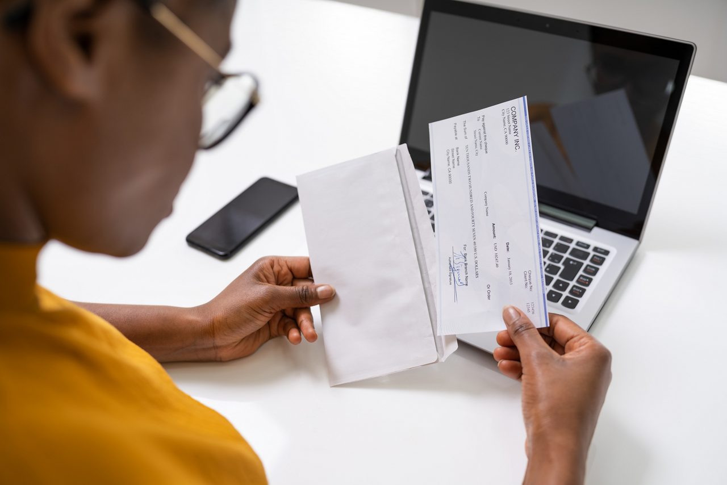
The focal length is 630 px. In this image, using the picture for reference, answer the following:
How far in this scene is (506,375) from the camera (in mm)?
715

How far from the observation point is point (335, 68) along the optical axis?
1.42 meters

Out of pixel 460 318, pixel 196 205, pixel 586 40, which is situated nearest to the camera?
pixel 460 318

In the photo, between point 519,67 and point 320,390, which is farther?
point 519,67

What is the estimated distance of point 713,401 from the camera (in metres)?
0.70

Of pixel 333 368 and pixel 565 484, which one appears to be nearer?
pixel 565 484

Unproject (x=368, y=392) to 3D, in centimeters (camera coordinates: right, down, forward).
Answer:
(1, 17, 73)

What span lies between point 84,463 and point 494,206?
45 cm

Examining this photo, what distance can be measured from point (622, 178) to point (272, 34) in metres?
1.03

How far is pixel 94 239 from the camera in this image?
0.44 meters

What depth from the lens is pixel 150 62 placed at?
15.3 inches

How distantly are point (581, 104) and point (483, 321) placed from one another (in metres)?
0.37

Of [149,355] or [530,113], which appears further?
[530,113]

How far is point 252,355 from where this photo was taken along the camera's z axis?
0.79m

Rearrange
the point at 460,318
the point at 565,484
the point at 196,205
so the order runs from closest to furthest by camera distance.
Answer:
1. the point at 565,484
2. the point at 460,318
3. the point at 196,205

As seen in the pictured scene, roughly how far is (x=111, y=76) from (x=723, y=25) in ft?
7.21

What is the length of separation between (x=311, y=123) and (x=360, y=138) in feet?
0.39

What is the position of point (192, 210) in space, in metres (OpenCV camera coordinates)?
(-0.28, -0.05, 1.05)

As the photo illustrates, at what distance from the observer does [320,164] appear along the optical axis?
1142 mm

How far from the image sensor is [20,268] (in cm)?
45

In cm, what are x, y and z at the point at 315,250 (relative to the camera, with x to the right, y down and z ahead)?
(-6, 1, 80)

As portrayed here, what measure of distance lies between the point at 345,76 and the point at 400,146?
0.68 meters

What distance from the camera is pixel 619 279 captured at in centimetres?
86
